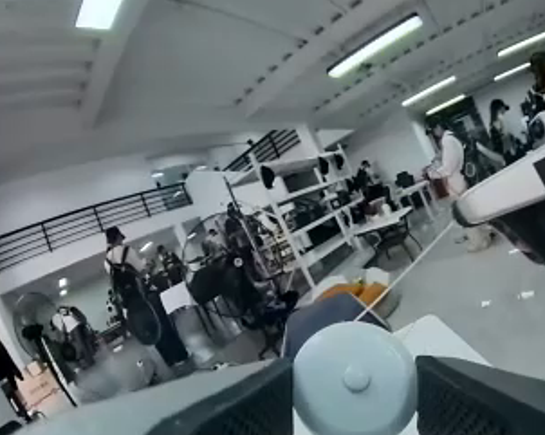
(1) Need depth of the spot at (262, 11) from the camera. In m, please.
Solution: 2.08m.
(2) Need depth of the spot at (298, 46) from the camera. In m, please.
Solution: 2.77m.
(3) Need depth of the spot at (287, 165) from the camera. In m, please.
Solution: 3.34m.
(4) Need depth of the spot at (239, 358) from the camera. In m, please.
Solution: 2.51m.
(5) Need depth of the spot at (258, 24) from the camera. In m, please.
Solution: 2.24m.
